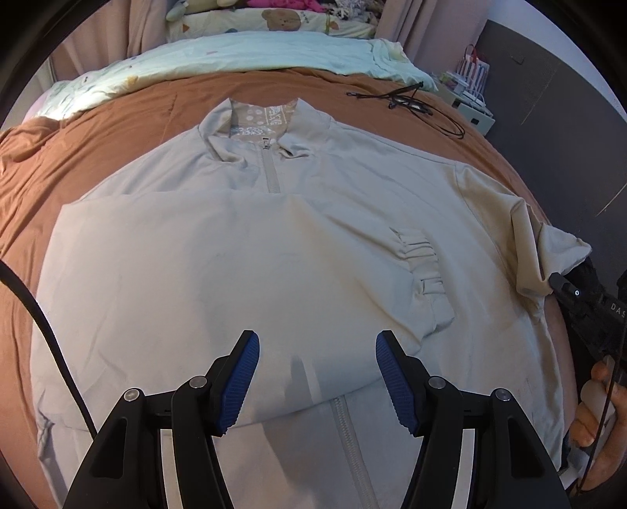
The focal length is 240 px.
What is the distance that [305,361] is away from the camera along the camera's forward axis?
0.185 m

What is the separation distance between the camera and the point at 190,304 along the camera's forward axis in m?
0.189

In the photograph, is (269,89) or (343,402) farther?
(269,89)

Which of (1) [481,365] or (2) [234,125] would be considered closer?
(1) [481,365]

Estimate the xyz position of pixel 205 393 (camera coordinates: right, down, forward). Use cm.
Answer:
(-3.7, 4.2, 6.8)

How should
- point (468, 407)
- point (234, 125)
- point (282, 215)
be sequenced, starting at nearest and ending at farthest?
point (468, 407) < point (282, 215) < point (234, 125)

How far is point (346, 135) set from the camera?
0.342m

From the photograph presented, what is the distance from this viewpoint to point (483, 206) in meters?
0.343

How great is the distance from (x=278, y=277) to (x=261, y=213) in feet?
0.259

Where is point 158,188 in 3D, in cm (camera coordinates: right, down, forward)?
(-19.2, -10.3, 24.2)

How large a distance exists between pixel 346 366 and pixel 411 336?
6.7cm

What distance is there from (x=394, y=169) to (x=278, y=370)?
0.318 meters

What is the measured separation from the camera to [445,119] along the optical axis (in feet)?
1.691

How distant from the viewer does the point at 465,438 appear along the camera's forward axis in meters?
0.160

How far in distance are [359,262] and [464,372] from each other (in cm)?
16.2

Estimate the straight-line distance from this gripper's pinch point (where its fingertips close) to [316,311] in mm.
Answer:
76

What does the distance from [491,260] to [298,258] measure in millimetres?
272

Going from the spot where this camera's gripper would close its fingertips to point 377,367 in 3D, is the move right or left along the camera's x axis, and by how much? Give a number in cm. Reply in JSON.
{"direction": "right", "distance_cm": 5.5}

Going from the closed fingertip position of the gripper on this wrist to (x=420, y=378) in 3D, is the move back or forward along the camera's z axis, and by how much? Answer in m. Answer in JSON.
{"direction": "back", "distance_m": 0.055}

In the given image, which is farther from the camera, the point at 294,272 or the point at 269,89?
the point at 269,89

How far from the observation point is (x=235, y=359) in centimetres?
8.8

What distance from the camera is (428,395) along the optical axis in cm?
6.7

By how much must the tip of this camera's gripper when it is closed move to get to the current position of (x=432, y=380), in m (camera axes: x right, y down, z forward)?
(0.043, 0.004, -0.059)

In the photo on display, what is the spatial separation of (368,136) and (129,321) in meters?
0.426

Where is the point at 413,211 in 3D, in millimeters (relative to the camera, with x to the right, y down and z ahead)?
(130, -78, 289)

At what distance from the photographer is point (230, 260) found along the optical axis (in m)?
0.217

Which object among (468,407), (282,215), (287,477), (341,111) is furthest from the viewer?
(341,111)
